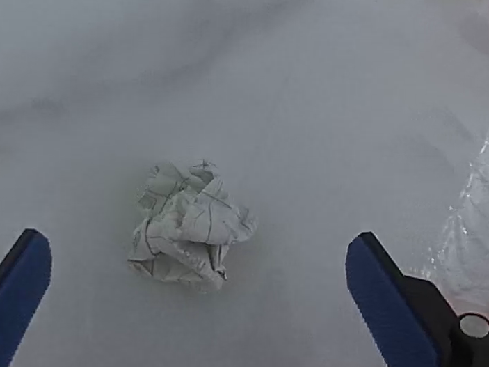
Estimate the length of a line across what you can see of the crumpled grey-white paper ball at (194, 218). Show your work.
Actual size ≈ 4.3 cm
Edge pixels: (185, 284), (203, 162)
Size in pixels = √((203 − 185)² + (284 − 162)²) = 123 px
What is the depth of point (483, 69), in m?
0.197
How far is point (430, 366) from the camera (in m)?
0.063
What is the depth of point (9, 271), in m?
0.088
